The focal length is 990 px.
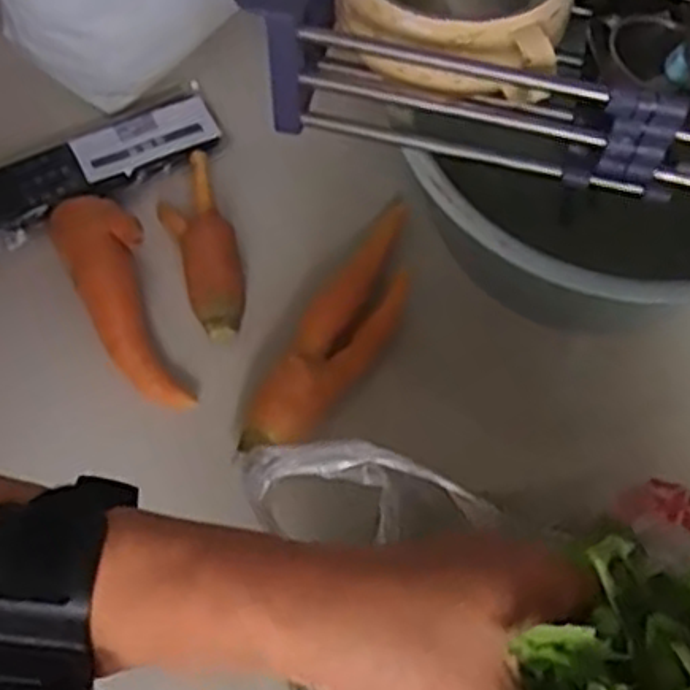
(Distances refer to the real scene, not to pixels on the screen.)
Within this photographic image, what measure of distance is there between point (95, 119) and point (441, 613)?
459mm

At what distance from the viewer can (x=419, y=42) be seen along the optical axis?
453 millimetres

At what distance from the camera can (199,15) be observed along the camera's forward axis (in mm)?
609

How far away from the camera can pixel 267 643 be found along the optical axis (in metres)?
0.295

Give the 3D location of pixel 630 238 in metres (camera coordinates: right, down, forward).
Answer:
(0.179, -0.067, 0.618)

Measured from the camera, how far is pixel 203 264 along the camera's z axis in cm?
58.4

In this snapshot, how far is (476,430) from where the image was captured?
650mm

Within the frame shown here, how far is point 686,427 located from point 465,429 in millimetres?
138

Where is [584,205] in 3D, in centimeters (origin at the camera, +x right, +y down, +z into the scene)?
(14.9, -8.7, 61.1)

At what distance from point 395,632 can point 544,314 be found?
1.104ft

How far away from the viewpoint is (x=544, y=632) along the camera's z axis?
0.292m

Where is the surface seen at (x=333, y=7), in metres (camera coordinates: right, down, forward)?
(-0.006, -0.171, 0.497)

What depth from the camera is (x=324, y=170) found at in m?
0.642

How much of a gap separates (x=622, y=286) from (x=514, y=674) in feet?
0.786

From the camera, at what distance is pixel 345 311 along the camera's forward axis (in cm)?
56.3

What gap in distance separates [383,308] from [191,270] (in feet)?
0.383

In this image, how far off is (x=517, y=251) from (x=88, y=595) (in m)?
0.284

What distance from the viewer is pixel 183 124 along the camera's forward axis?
0.629 m
